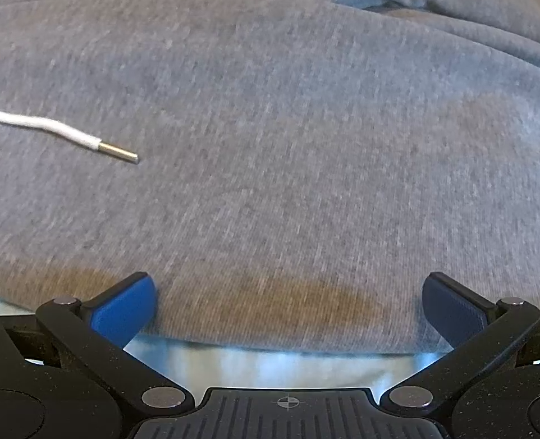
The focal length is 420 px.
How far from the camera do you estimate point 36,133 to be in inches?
7.77

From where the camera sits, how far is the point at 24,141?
0.196m

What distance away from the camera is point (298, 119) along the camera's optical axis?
207mm

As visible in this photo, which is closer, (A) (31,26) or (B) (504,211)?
(B) (504,211)

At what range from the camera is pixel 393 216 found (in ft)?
0.616

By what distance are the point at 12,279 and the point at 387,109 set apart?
0.205 metres

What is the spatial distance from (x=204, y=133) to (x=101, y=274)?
0.275 feet

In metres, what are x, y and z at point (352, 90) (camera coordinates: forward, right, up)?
(0.215, 0.045, 0.069)

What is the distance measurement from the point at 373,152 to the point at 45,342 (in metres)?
0.168

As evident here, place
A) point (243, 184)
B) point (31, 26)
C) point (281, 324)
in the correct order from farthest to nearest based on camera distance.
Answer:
point (31, 26) → point (243, 184) → point (281, 324)

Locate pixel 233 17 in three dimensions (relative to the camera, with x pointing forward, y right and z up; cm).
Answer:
(22.2, -2.2, 11.6)

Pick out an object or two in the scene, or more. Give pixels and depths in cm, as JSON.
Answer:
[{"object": "white drawstring", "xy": [5, 118], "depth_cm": 19.4}]

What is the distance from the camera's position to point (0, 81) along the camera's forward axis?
20.7cm

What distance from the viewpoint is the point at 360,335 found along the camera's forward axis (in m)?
0.162

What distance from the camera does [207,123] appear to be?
203 mm

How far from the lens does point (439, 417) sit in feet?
0.203

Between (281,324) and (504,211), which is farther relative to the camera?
(504,211)

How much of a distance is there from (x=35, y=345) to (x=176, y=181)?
0.116 metres
